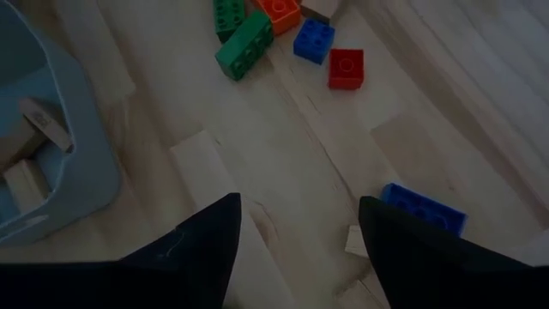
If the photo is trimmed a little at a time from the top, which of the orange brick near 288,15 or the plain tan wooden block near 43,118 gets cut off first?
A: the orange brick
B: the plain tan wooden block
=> A
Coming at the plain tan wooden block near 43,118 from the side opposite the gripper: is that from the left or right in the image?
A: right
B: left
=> B
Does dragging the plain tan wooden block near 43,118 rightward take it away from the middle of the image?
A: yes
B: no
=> B
